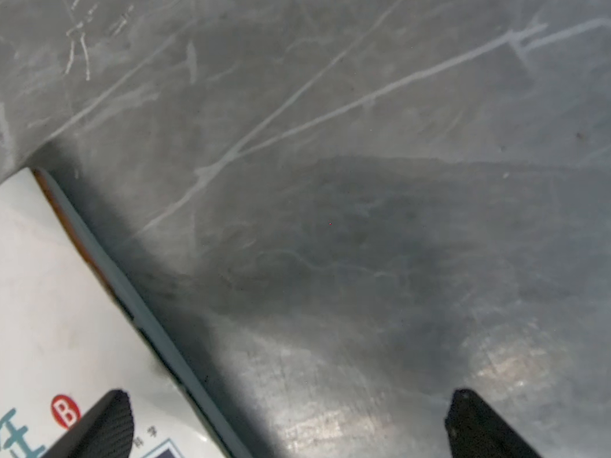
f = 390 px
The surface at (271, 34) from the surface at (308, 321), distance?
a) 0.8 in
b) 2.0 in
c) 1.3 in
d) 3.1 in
d
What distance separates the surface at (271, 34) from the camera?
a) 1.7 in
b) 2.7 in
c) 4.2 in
c
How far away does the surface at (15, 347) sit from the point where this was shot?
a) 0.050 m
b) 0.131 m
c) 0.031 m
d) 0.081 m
b
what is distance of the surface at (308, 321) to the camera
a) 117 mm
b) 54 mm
a
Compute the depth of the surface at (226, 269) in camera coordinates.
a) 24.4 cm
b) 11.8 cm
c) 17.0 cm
b
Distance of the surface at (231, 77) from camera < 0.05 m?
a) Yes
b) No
b
